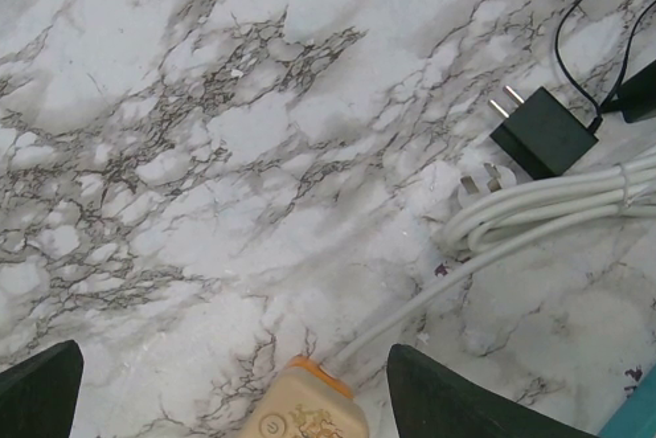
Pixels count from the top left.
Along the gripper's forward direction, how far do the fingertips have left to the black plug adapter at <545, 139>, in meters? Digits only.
0.189

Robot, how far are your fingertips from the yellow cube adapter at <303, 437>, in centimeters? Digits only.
13.2

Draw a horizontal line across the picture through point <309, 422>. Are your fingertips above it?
yes

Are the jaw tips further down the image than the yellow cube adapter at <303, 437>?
no

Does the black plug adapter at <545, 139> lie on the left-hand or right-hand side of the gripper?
right

